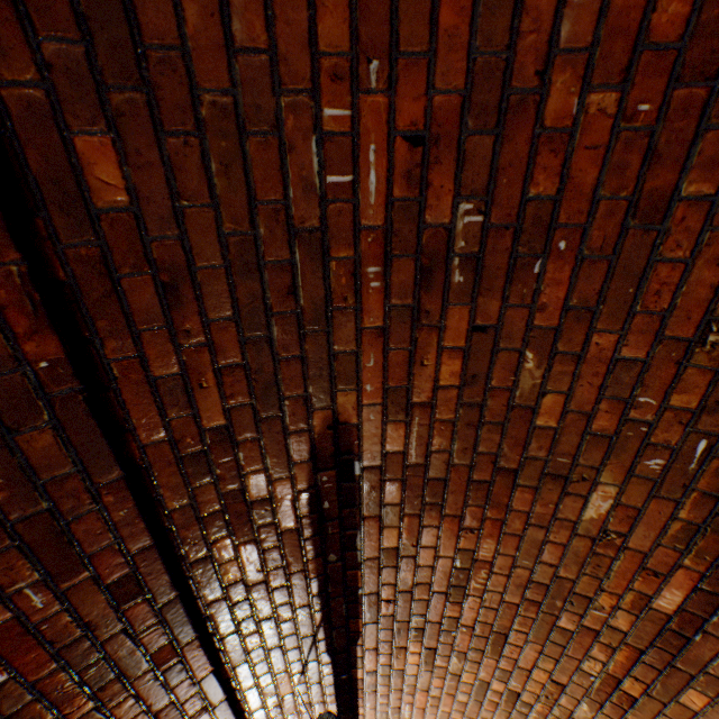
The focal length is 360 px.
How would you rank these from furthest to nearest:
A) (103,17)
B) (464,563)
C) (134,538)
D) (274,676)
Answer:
(274,676)
(464,563)
(134,538)
(103,17)

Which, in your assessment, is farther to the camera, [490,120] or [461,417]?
[461,417]

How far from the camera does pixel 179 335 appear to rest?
1.06 meters

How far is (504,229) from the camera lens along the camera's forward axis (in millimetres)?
1038

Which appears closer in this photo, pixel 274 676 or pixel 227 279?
pixel 227 279

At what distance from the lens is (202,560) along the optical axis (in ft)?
4.90

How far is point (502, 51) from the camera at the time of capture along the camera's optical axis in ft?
2.78

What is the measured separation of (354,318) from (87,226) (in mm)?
728

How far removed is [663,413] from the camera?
3.95 ft

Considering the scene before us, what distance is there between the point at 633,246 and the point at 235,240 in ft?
3.64

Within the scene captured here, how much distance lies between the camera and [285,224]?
1.00 meters

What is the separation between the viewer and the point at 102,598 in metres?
1.17

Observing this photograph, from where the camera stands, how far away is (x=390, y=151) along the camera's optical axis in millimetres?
945

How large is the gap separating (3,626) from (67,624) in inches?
6.5

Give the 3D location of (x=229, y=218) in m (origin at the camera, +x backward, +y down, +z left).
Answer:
(-0.96, -0.38, 0.35)

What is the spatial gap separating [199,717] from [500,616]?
161 centimetres

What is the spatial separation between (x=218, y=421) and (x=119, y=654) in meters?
0.94

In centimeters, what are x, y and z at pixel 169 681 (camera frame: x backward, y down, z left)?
(-152, 136, 80)

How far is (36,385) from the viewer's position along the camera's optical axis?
85 cm

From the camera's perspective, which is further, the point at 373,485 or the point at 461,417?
the point at 373,485

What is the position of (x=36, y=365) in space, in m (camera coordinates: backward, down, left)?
(-0.83, 0.01, 0.75)

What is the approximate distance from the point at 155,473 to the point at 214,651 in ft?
3.98

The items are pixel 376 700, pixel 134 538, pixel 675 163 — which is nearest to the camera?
pixel 675 163
